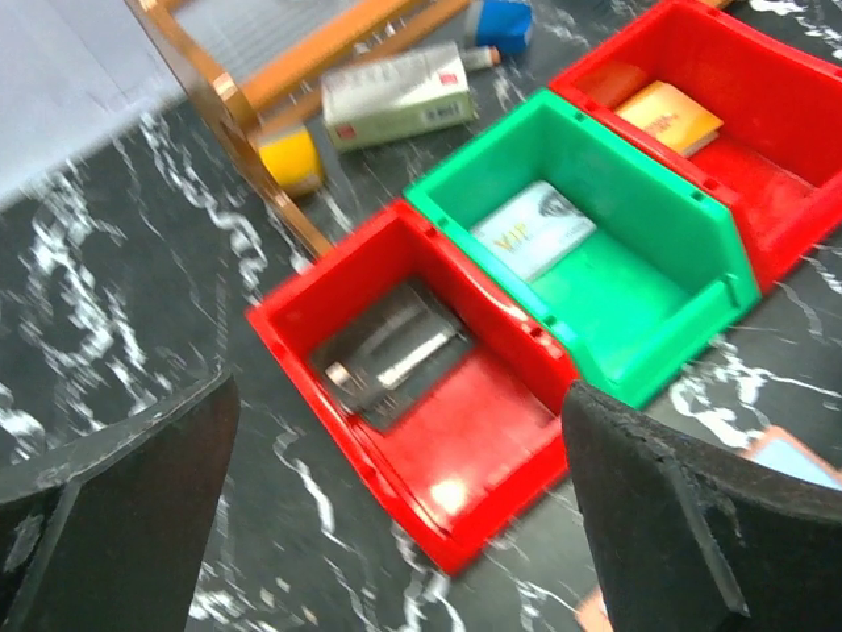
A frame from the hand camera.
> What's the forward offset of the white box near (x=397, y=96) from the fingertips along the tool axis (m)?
That'd be 0.318 meters.
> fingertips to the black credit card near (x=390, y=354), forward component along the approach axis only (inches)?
About 5.6 inches.
